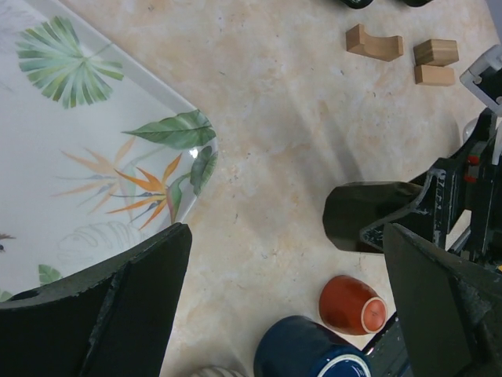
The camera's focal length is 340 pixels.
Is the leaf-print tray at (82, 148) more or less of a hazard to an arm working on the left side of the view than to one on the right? More.
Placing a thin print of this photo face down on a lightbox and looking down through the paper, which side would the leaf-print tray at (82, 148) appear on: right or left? Right.
